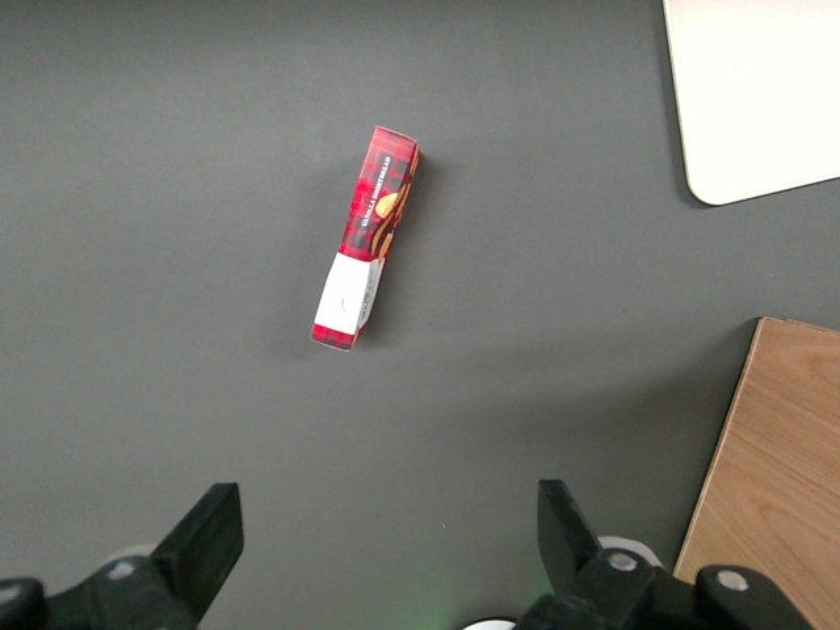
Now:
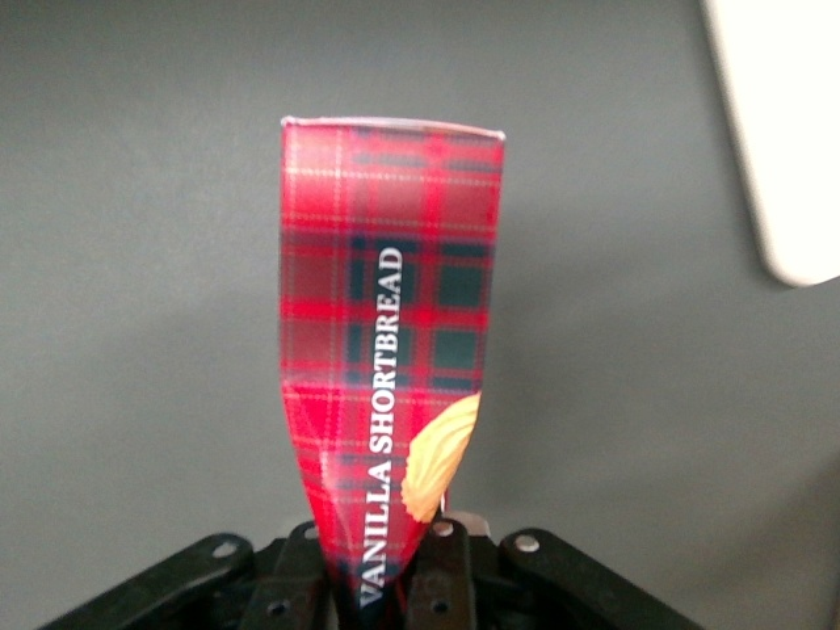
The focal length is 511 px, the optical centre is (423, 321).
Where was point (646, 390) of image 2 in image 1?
[592, 264]
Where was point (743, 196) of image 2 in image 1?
[674, 142]
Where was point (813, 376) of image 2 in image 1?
[709, 275]
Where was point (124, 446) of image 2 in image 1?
[257, 243]
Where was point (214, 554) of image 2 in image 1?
on the gripper
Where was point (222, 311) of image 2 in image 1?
[331, 166]
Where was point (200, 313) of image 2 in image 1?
[318, 164]
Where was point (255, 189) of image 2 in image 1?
[364, 92]
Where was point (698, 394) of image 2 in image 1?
[628, 273]
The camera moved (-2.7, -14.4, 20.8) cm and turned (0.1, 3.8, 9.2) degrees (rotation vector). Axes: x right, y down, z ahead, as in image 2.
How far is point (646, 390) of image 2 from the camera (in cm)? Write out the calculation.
Same point in image 1: (592, 264)
Lens distortion: small
Without the rotation = (592, 264) rotated by (-0.1, -3.8, -9.2) degrees = (544, 243)
Disparity in y = 243 − 390 = -147 px
Pixels from centre = 243 − 321 = -78 px
Depth = (focal length × move down − pixels from centre × move ahead) ÷ disparity = (511 × (-14.4) − (-78) × 20.8) ÷ (-147) = (-7358.4 − (-1622.4)) ÷ (-147) = -5736 ÷ (-147) = 39.0 cm
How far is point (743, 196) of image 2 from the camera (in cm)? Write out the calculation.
Same point in image 1: (674, 142)
Lens distortion: small
Without the rotation = (674, 142) rotated by (-0.1, -3.8, -9.2) degrees = (603, 114)
Disparity in x = 603 − 743 = -140 px
Pixels from centre = 603 − 423 = 180 px
Depth = (focal length × move right − pixels from centre × move ahead) ÷ disparity = (511 × (-2.7) − 180 × 20.8) ÷ (-140) = (-1379.7 − 3744) ÷ (-140) = -5123.7 ÷ (-140) = 36.6 cm
